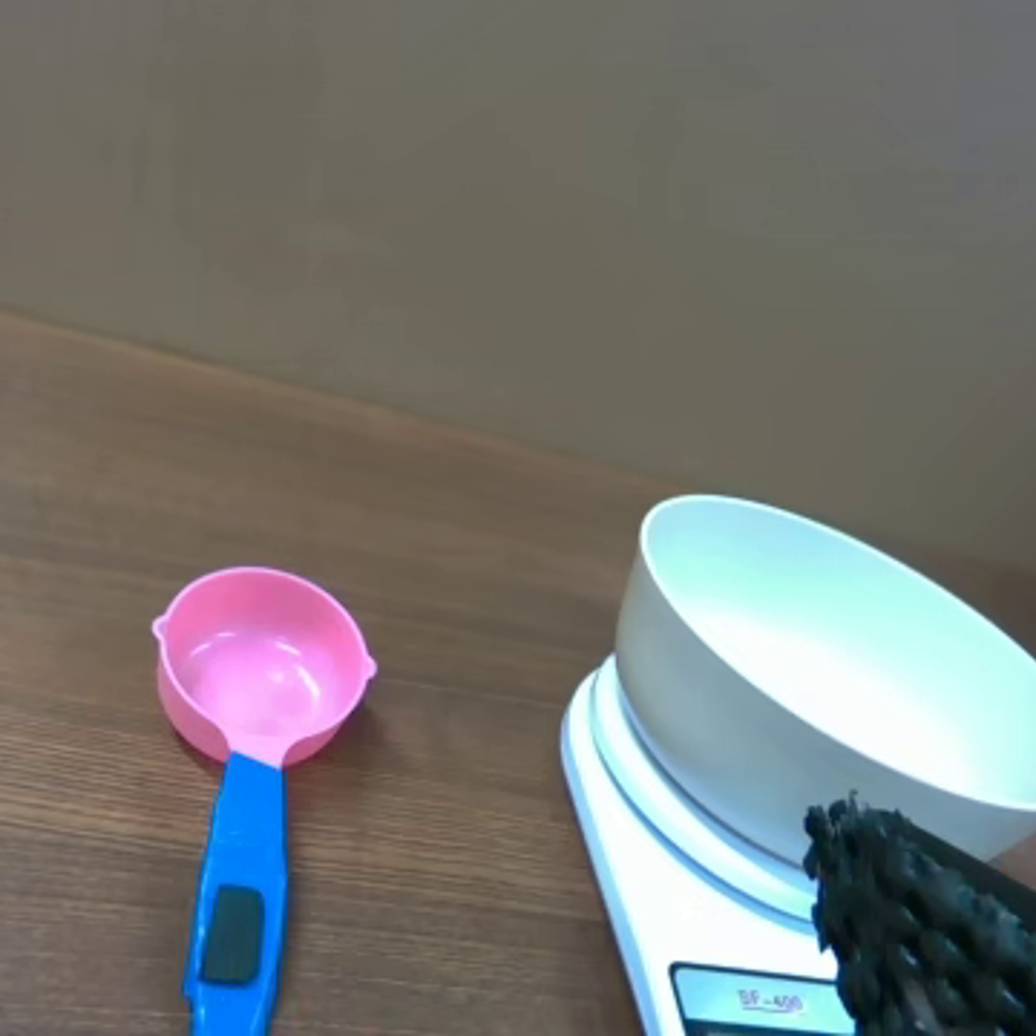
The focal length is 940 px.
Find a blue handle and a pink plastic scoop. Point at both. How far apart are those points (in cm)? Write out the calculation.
Blue handle: pixel (234, 962), depth ≈ 24.8 cm
Pink plastic scoop: pixel (266, 663), depth ≈ 34.5 cm
Difference in the image plane ≈ 6.6 cm
Depth difference = 34.5 - 24.8 = 9.7 cm
Total distance = √(difference in the image plane² + depth difference²) = √(6.6² + 9.7²) = 11.7 cm
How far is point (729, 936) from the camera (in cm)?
29.6
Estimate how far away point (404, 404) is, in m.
0.64
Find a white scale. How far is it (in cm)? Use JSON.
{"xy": [732, 968], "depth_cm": 28.7}
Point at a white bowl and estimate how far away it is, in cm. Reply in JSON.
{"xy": [821, 680], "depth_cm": 39.2}
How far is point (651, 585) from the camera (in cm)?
30.9
